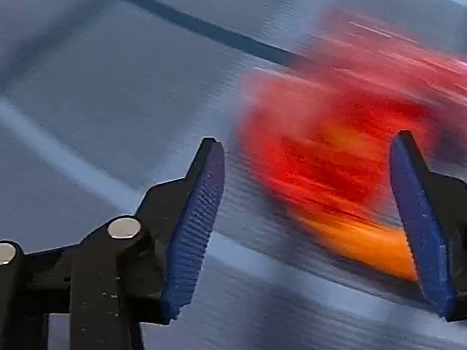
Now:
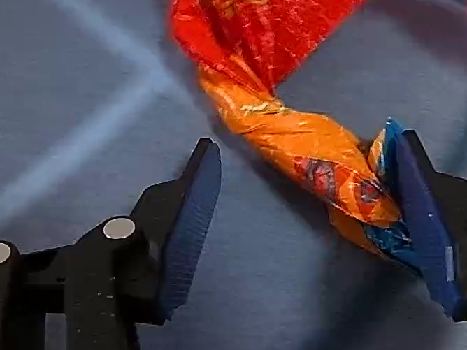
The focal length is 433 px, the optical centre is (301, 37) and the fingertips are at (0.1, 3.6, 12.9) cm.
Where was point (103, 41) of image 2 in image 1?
[90, 188]
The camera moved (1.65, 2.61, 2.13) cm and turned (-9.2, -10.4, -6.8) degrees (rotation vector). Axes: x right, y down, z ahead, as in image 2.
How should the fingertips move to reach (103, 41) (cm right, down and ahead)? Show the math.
In image 1: (90, 188)
Lens distortion: too large to triangulate
Depth ~ 15.7 cm
Right of the camera ~ -7.8 cm
Down from the camera ~ 0.2 cm
From the fingertips = (right, down, depth) - fingertips = (-7.8, 0.2, 15.7) - (0.1, 3.6, 12.9) = (-7.9, -3.4, 2.8) cm
Would closing now pinch that exact spot? no
